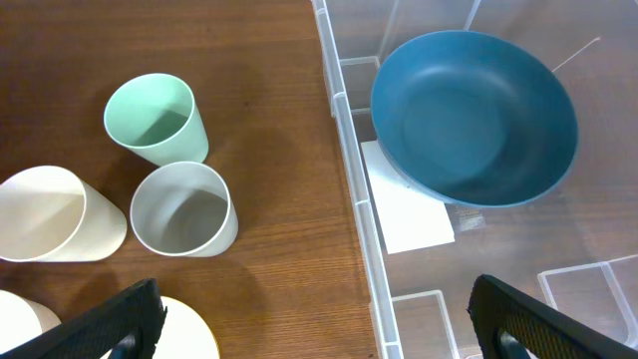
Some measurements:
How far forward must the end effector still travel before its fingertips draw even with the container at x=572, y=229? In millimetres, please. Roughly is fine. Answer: 209 millimetres
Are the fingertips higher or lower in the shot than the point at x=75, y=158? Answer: lower
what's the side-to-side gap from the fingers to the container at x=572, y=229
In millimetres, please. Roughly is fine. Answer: right: 266 millimetres
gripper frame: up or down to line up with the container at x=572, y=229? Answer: down
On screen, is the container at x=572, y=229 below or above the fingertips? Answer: above
